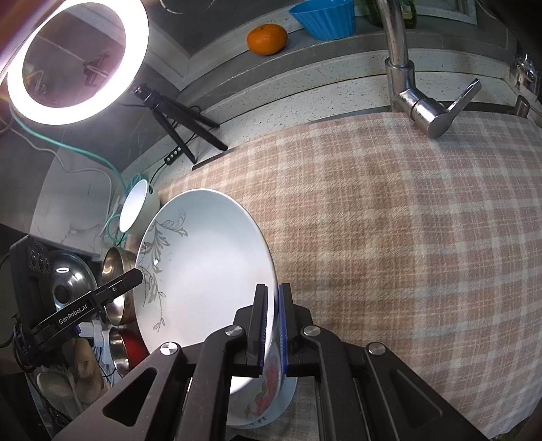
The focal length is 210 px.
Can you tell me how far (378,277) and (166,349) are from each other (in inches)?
7.02

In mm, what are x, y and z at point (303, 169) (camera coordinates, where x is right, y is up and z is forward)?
(37, 80, 244)

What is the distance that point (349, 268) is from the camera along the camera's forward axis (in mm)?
190

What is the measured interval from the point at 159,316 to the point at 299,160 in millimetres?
247

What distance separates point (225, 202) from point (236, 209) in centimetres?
1.3

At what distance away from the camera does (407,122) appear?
7.42 inches

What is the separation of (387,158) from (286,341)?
0.699 feet

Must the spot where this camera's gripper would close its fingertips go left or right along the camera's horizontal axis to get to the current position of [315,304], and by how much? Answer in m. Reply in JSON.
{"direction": "right", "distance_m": 0.042}

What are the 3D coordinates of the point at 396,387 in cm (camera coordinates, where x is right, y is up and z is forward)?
(4.3, -5.2, 4.8)

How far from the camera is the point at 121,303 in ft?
1.038

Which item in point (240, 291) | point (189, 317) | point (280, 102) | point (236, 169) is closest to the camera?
point (240, 291)

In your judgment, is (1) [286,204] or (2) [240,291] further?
(1) [286,204]

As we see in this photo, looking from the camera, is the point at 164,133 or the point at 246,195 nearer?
the point at 246,195

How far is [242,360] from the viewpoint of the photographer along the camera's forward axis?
6.6cm

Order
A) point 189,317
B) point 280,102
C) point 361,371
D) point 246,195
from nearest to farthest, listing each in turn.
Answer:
point 361,371, point 189,317, point 246,195, point 280,102

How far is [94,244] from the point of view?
1.582 feet

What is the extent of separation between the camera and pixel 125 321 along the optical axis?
10.37 inches

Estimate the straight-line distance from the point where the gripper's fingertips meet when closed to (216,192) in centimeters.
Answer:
8.7

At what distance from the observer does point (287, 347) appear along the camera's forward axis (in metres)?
0.071

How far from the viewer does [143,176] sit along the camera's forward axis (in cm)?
50.8

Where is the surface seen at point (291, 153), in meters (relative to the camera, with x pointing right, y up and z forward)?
(0.025, 0.107, 0.259)

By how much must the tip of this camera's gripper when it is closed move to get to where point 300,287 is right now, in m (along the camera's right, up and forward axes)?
(0.027, -0.016, 0.078)

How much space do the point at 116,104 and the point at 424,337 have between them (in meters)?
0.652

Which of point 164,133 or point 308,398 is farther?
point 164,133

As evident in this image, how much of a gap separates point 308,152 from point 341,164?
48 millimetres

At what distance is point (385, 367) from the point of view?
53 millimetres

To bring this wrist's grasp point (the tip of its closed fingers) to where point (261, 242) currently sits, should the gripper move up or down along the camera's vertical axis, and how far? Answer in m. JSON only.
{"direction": "up", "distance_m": 0.032}
